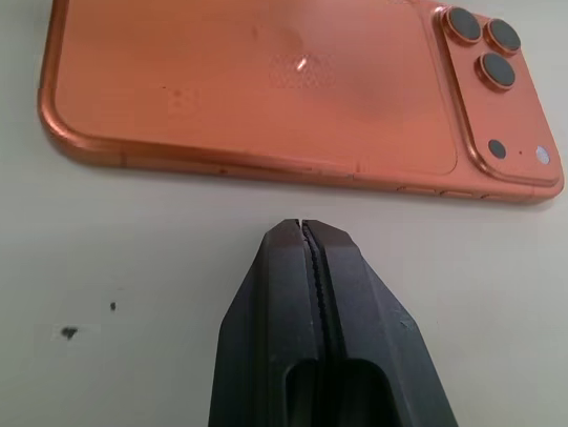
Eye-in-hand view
Question: From the camera, how far is the spot at (351, 292)? Give it in cm. No need to be exact. Just the number.
Answer: 7

Question: How far away from the viewer does the spot at (439, 203) sit? Give it in cm. No need to be exact. Just the number.
Answer: 13

Question: Is the spot at (200, 88) nearer to the camera than the spot at (474, 214), or the other way round?
Answer: spot at (200, 88)

Question: Where along the depth axis is the spot at (546, 211), counting from the camera? Give it in cm. No need to be exact. Just the number.
Answer: 15

